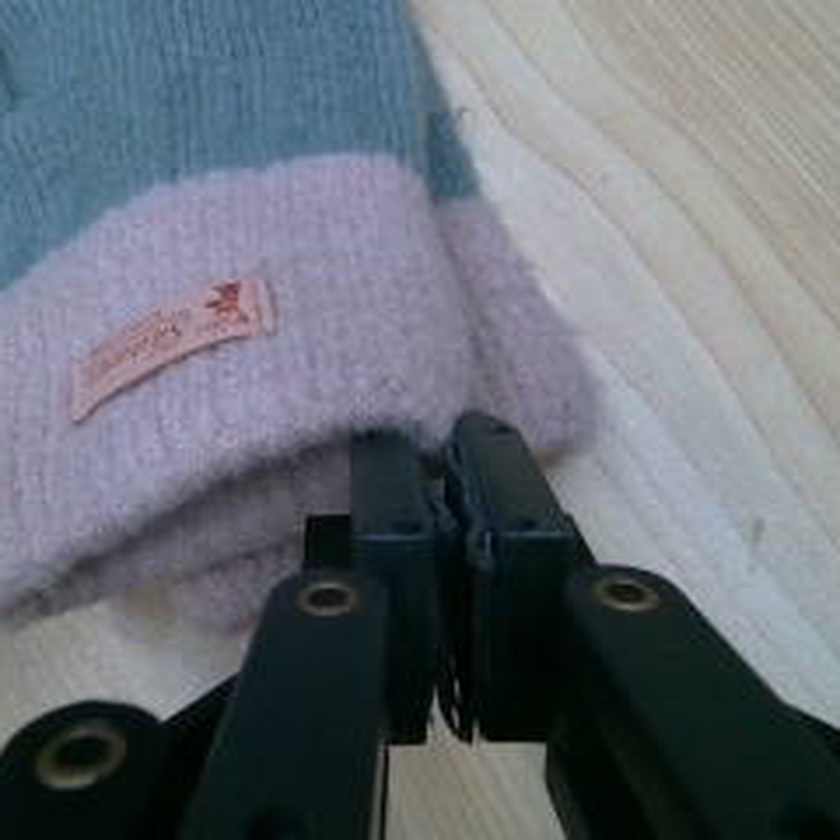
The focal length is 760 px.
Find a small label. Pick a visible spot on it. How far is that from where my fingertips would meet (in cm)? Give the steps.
Where the fingertips would meet: at (422, 464), depth ≈ 11.2 cm
Small label: at (222, 313), depth ≈ 12.1 cm
Ahead = object depth − fingertip depth = 12.1 − 11.2 = 0.9 cm
Right of the fingertips ≈ -3.1 cm
Down from the fingertips ≈ -2.3 cm
Distance = √(ahead² + right² + down²) = √(0.9² + (-3.1)² + (-2.3)²) = 4.0 cm
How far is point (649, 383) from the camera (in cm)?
14.5
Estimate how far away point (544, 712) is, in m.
0.076
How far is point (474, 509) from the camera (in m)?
0.082
